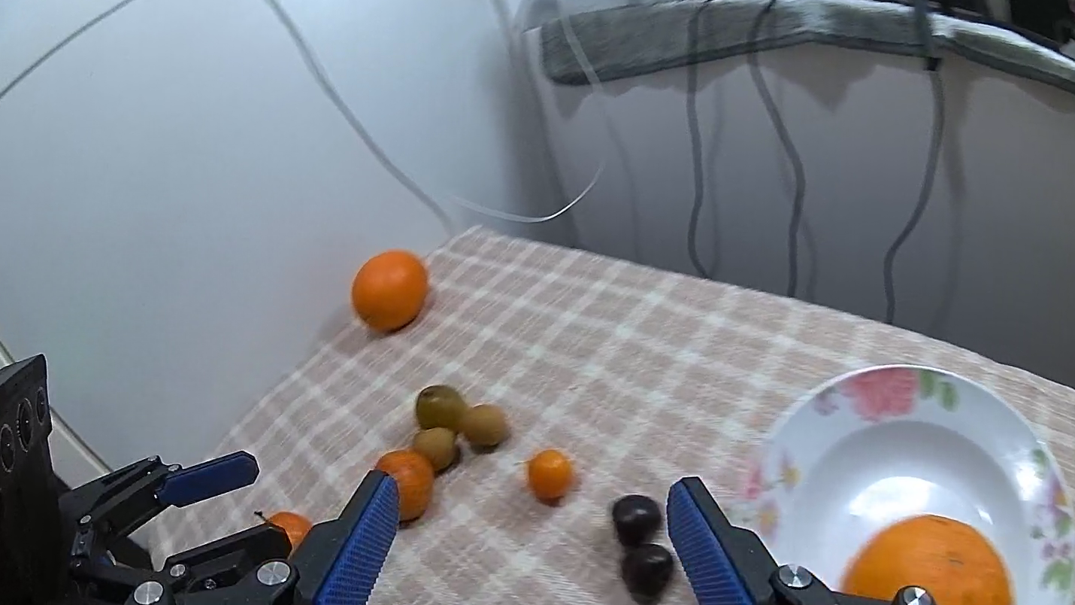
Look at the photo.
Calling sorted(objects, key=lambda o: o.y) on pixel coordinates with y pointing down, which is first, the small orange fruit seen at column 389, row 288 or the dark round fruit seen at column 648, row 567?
the small orange fruit
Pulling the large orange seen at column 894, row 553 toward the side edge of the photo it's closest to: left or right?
right
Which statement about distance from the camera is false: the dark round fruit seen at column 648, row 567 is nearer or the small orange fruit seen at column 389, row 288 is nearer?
the small orange fruit is nearer
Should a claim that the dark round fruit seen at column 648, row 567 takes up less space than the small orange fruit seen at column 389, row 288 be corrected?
no
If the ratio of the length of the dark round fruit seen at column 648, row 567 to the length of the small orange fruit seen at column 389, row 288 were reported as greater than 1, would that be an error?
yes
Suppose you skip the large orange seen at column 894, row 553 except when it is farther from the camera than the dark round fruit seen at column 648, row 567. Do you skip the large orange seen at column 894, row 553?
yes
